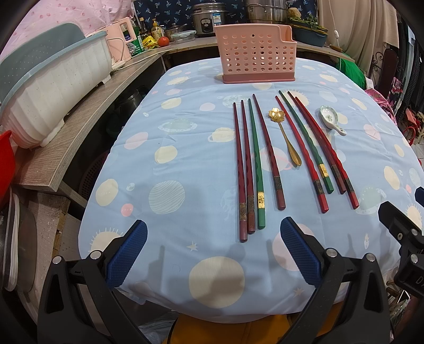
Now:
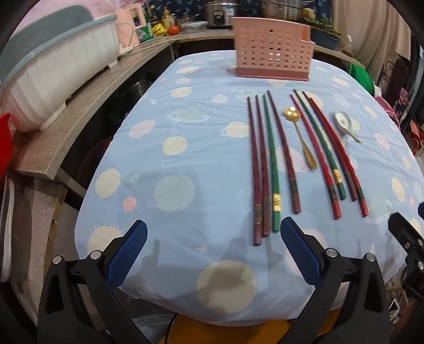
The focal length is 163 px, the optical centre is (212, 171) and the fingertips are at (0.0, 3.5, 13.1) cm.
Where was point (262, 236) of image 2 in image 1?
[248, 232]
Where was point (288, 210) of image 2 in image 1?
[273, 207]
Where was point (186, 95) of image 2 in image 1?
[176, 105]
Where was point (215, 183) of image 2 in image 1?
[203, 185]
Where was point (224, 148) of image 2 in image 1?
[211, 153]
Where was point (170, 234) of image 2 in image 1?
[164, 235]
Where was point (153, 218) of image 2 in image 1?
[149, 221]
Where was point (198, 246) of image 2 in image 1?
[188, 244]
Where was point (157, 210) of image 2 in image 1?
[151, 213]
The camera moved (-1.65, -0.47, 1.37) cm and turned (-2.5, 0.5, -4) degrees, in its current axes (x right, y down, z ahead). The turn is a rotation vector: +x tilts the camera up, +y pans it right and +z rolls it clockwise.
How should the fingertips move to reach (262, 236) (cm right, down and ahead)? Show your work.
Match in image 1: (248, 232)
Lens distortion: too large to triangulate
Estimated depth: about 13.9 cm
Right of the camera: about 4.7 cm
Down from the camera: about 6.1 cm
From the fingertips = (right, down, depth) - fingertips = (4.7, 6.1, 13.9) - (0.0, 3.5, 13.1) = (4.7, 2.6, 0.8) cm
If I closed now, would that point be between the fingertips? no
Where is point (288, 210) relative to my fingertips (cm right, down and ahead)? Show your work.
Match in image 1: (273, 207)
Lens distortion: too large to triangulate
Estimated depth: about 14.9 cm
Right of the camera: about 7.6 cm
Down from the camera: about 3.9 cm
From the fingertips = (right, down, depth) - fingertips = (7.6, 3.9, 14.9) - (0.0, 3.5, 13.1) = (7.6, 0.4, 1.8) cm
If I closed now, would that point be between the fingertips? no
